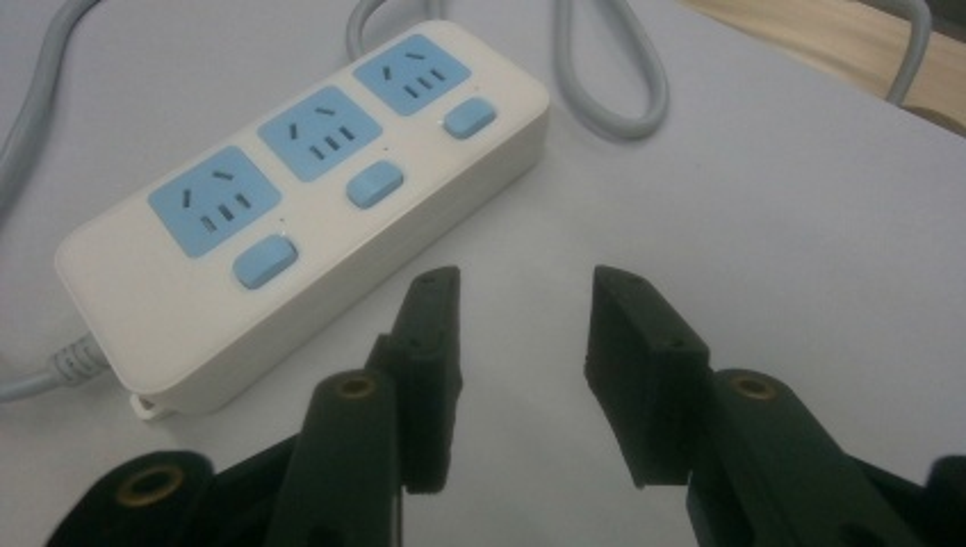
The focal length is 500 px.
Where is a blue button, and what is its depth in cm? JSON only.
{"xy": [269, 256], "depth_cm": 15.0}
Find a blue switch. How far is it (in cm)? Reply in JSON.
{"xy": [470, 117], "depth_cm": 17.4}
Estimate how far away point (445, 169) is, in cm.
16.7
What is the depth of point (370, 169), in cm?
16.4
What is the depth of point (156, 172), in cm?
20.5
